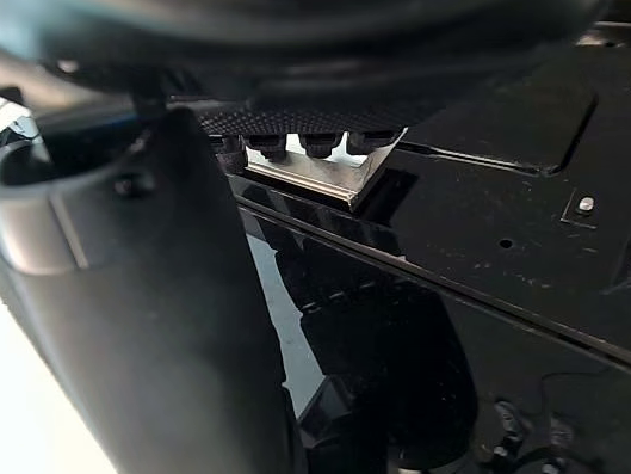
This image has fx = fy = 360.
[request] Quick one: depth of the surface at 315,439? Use a full sentence.
[reply] From the viewpoint of this photo, the surface at 315,439 is 4.5 inches away.
[request] Roughly how far is the surface at 493,43 from the surface at 325,401 in the actual scene? Use a full sentence.
[reply] distance from the surface at 493,43 to the surface at 325,401 is roughly 5.0 inches
[request] Which of the surface at 24,60 and the surface at 325,401 is at the greater distance from the camera? Use a full sentence.
[reply] For the surface at 24,60 versus the surface at 325,401, the deeper object is the surface at 325,401.
[request] What distance separates the surface at 264,357 from the camera? Use a full sentence.
[reply] The z-distance from the camera to the surface at 264,357 is 2.7 inches.
[request] I need to know if the surface at 493,43 is closer than 1 inch to the camera. Yes or no?
[reply] no
[request] Tell me how far it is between the surface at 577,443 and the surface at 229,228. Use a full sentence.
[reply] The Euclidean distance from the surface at 577,443 to the surface at 229,228 measures 4.6 inches.
[request] What's the depth of the surface at 229,228 in this frame? Use a full sentence.
[reply] In camera coordinates, the surface at 229,228 has a depth of 2.5 inches.
[request] Please report the distance between the lens and the surface at 577,443. Tell me briefly.
[reply] The depth at the surface at 577,443 is 4.2 inches.
